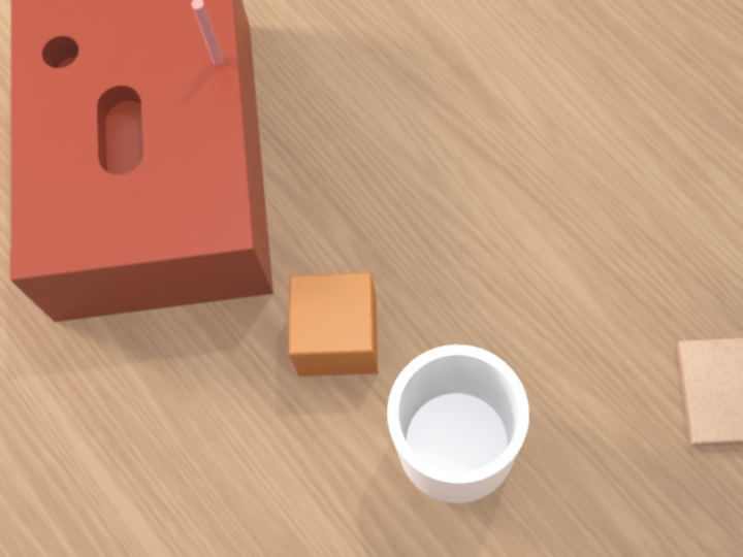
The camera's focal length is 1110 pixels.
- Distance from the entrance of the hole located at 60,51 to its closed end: 2 centimeters
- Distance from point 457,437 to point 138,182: 20 centimeters
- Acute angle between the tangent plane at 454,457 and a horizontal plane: 0°
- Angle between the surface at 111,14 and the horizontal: 0°
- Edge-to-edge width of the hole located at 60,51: 2 centimeters
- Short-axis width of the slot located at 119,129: 2 centimeters
